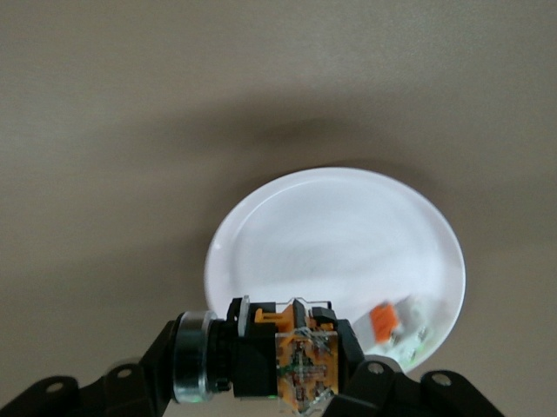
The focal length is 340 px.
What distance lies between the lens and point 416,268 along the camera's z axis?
249 millimetres

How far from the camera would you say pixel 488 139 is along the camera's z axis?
8.61 inches

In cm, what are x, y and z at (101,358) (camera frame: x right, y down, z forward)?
(-17.0, 14.1, 31.6)

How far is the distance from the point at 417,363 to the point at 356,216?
121 millimetres

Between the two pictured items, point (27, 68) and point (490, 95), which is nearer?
point (490, 95)

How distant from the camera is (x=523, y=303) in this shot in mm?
256

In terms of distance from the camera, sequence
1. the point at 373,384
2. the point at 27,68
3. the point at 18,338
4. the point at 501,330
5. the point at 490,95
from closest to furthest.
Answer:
the point at 373,384 → the point at 490,95 → the point at 27,68 → the point at 501,330 → the point at 18,338

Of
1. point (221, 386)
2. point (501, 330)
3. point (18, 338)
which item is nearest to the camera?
point (221, 386)

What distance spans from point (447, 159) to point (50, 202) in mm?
299

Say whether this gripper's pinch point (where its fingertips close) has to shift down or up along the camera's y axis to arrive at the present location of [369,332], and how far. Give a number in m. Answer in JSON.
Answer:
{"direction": "down", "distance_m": 0.033}

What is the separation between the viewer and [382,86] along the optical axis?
0.214m

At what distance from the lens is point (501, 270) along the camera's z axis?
0.249 m

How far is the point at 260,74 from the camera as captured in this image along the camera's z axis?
21.8 cm

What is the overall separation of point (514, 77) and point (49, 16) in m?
0.299

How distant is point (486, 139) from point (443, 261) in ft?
0.290

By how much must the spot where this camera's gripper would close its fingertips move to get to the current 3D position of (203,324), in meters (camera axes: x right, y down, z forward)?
(-0.021, -0.013, -0.027)

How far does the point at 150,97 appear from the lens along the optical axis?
230 millimetres

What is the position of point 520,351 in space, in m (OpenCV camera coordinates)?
(0.195, 0.115, 0.271)

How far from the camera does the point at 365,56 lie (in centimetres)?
20.9

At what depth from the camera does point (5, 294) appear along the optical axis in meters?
0.301

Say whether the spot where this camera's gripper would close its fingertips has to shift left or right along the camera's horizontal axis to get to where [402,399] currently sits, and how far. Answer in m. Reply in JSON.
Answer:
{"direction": "right", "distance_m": 0.048}

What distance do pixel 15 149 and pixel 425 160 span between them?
30.0 centimetres

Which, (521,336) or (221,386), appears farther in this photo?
(521,336)

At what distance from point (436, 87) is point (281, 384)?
19.3cm

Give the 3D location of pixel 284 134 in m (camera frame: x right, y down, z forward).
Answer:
(0.002, -0.052, 0.232)

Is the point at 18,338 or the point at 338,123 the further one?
the point at 18,338

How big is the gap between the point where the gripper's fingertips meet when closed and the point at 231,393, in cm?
19.0
